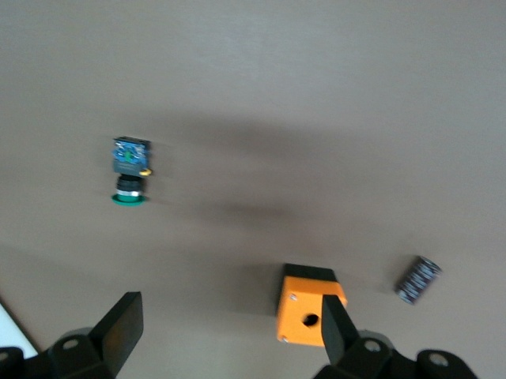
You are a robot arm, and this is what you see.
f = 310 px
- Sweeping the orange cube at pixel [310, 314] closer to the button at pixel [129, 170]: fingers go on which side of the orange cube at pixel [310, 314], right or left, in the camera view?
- right
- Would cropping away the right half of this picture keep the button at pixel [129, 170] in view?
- yes
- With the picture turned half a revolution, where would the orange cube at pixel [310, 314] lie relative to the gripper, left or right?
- left
